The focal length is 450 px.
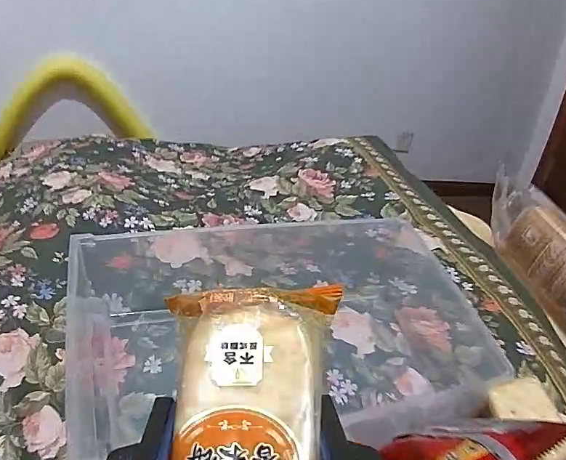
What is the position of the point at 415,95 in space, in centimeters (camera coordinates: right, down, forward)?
(52.5, -54.0, 166.3)

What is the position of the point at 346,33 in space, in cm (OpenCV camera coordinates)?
(22.2, -67.6, 141.6)

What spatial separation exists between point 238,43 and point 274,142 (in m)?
0.385

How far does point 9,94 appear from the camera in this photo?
1114 millimetres

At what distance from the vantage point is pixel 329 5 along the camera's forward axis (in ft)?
4.382

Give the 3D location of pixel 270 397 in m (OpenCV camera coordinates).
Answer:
(-0.003, 0.039, 0.099)

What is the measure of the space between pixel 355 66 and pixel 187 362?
1554 millimetres

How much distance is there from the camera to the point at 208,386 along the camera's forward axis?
100mm

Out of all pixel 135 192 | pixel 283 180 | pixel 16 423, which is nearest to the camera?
pixel 16 423

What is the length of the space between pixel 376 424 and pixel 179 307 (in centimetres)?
13.7

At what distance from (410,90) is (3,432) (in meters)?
1.713

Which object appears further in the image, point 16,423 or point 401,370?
point 401,370

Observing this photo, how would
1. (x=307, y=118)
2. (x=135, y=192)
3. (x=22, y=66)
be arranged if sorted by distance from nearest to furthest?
(x=135, y=192)
(x=22, y=66)
(x=307, y=118)

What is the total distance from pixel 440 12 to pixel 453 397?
5.346 ft

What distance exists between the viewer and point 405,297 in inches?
13.58

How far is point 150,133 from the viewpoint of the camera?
137.8 cm

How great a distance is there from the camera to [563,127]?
1.816 metres

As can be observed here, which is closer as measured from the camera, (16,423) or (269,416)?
(269,416)

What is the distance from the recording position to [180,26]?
122.0cm

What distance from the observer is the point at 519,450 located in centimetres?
17.0

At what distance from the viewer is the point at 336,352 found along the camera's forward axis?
32.0 cm

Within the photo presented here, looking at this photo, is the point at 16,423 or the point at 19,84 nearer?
the point at 16,423

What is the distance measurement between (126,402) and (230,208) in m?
0.298
